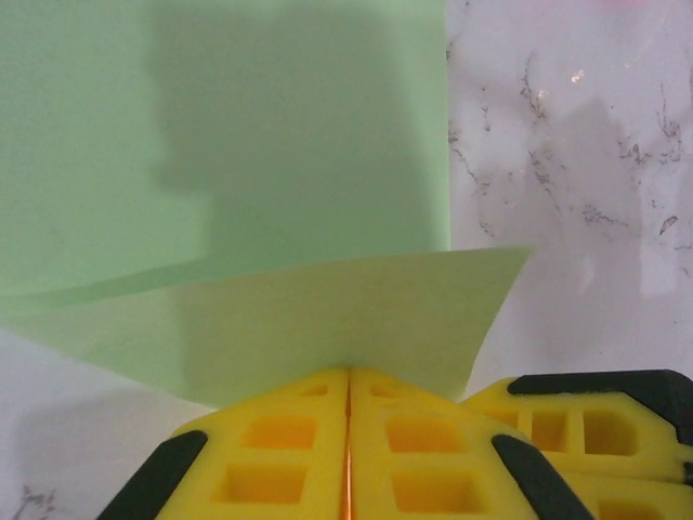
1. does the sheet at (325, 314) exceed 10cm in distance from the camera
no
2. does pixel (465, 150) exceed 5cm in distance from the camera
yes
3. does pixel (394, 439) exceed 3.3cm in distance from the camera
yes
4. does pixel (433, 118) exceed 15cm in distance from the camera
no
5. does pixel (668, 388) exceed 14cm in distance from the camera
no
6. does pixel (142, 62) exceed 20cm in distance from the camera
no
